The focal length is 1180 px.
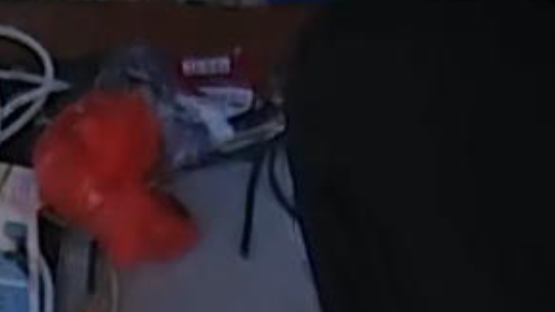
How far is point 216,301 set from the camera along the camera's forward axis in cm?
88.0

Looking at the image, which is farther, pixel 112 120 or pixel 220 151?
pixel 220 151

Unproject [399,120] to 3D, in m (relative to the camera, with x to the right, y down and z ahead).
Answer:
(0.046, -0.014, 0.446)

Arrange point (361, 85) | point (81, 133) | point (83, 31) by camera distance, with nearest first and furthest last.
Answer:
1. point (361, 85)
2. point (81, 133)
3. point (83, 31)

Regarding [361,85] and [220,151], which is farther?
[220,151]

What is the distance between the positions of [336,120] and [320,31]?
1.34 inches

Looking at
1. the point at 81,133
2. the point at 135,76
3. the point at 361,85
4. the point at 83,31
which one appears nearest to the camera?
the point at 361,85

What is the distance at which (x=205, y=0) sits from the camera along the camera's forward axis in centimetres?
106.3

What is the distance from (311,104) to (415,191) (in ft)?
0.171

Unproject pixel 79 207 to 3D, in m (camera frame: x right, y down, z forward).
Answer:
(-0.133, 0.034, 0.805)

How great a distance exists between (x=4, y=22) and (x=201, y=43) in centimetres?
17.5

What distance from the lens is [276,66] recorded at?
1009mm

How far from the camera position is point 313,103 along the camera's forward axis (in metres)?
0.445

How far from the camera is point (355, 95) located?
442mm

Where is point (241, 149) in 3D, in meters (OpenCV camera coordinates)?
(-0.029, -0.006, 0.966)

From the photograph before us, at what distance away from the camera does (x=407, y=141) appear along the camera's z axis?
448 mm

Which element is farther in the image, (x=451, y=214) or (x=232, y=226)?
(x=232, y=226)

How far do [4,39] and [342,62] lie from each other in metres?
0.614

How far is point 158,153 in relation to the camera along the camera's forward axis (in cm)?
90.0

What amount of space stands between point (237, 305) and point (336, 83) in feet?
1.513

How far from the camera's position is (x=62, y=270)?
918 millimetres

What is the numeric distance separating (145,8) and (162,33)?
3.2 cm

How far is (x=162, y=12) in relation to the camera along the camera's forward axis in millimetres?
1066
